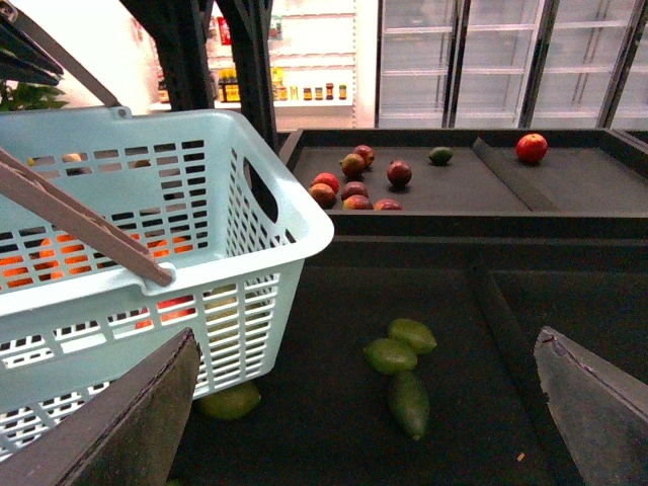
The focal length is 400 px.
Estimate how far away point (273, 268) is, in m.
0.27
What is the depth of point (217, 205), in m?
0.51
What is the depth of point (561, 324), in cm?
73.0
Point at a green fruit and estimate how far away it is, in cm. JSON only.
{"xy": [408, 331], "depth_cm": 65.9}
